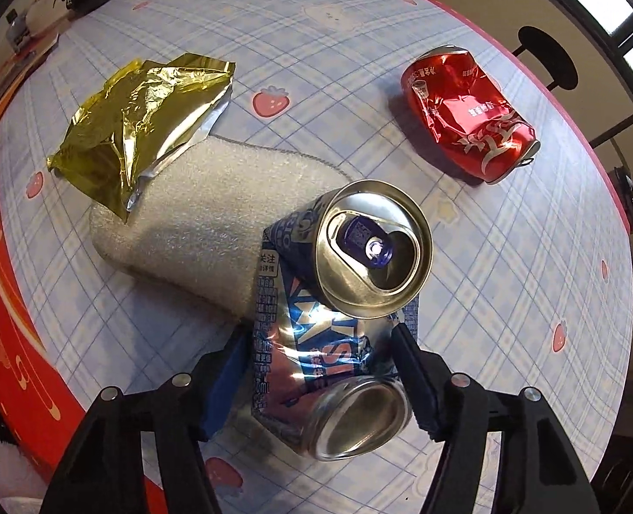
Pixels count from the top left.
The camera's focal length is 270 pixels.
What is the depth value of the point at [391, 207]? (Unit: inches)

Estimated at 3.9 in.

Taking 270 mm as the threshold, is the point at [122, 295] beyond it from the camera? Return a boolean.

False

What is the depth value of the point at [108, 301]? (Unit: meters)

It's roughly 0.116 m from the lens.

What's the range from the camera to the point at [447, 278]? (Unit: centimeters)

Depth: 14.5 cm.

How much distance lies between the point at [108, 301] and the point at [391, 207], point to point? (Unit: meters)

About 0.154 m.

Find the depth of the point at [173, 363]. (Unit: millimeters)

It's about 116 mm away.

